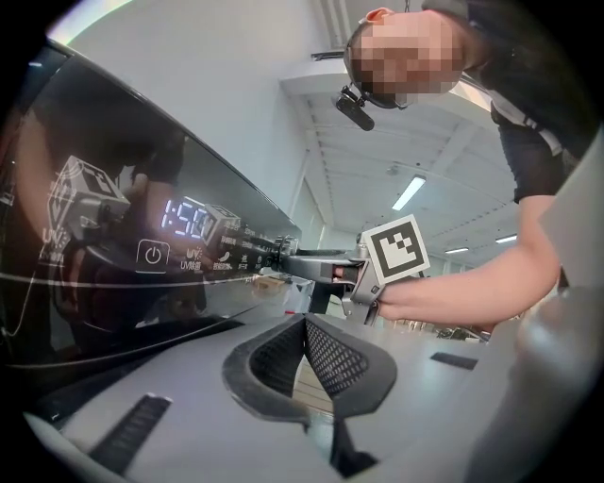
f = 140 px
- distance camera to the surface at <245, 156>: 98.0 cm
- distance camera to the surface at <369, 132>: 154.7 cm
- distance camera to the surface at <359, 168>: 238.6 cm
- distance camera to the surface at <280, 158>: 143.9 cm
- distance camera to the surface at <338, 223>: 524.2 cm
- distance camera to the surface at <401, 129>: 129.7 cm
